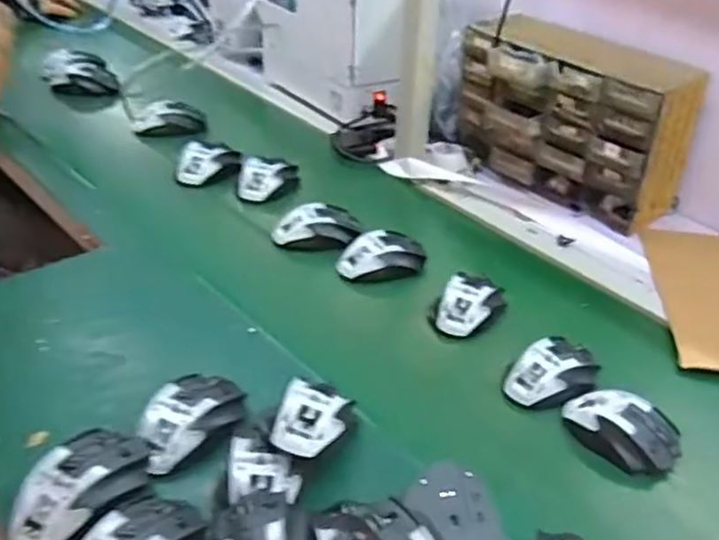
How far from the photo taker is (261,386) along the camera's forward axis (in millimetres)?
716

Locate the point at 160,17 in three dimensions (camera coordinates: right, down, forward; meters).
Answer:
(-0.474, -0.612, 1.880)

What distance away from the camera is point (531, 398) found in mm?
703

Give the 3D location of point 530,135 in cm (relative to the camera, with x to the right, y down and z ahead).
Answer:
(27.3, -20.9, 110.4)

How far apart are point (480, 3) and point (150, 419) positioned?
90.2cm

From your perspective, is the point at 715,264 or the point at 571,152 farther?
the point at 571,152

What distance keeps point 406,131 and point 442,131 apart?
10.4 centimetres

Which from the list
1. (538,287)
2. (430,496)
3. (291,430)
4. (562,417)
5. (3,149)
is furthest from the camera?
(3,149)

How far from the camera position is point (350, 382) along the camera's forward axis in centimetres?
77.7

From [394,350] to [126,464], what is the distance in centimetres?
32.6

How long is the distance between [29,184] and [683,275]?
3.135 ft

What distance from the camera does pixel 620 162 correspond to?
980 millimetres

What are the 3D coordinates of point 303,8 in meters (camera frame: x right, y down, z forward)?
(-0.092, -0.473, 1.364)

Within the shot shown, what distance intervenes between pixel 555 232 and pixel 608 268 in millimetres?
104

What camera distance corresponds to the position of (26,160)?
114.2cm

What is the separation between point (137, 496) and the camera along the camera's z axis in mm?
597

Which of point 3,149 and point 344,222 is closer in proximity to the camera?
point 344,222

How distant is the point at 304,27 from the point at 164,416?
95.4 centimetres

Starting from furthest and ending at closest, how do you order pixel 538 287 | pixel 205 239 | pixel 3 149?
1. pixel 3 149
2. pixel 205 239
3. pixel 538 287

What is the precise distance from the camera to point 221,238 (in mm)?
988

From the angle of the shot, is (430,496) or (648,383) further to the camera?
(648,383)

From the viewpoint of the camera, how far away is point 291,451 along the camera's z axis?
0.582 m

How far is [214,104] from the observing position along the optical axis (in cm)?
150.4
